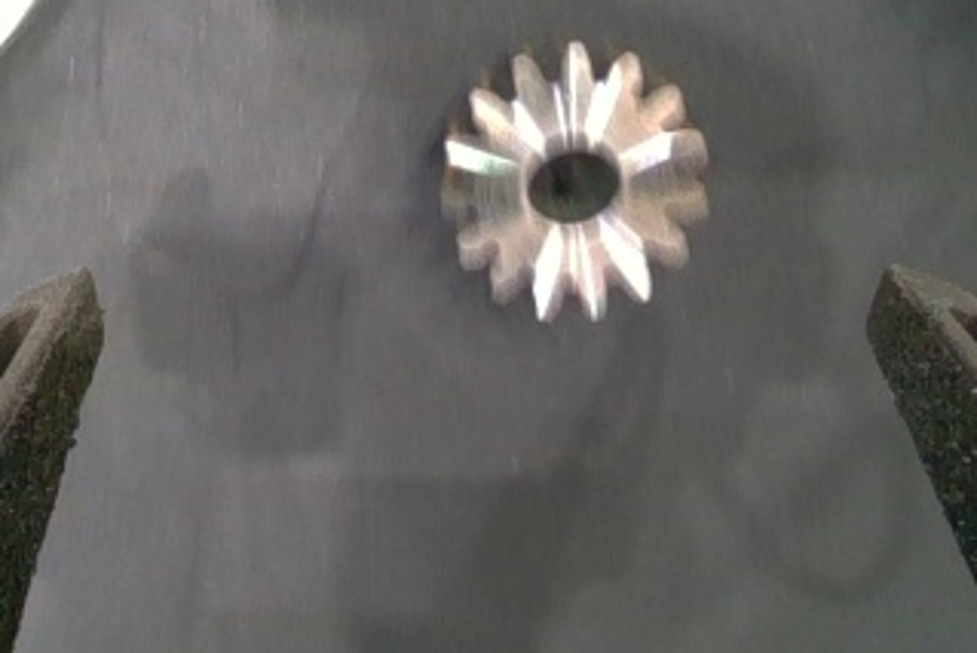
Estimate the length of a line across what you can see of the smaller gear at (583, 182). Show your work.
Real size ~ 4.1 cm
Opposite edges: (445, 182), (702, 182)
Apparent size = 702 - 445 = 257 px
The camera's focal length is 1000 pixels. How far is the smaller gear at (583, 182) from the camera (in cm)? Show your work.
Distance from the camera = focal length * real size / apparent size = 1000 * 4.1 / 257 = 16.0 cm
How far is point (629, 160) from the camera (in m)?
0.16
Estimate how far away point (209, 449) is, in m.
0.21
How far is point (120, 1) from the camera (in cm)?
17.5
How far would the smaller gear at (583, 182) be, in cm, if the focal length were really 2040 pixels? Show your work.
Distance from the camera = focal length * real size / apparent size = 2040 * 4.1 / 257 = 32.5 cm
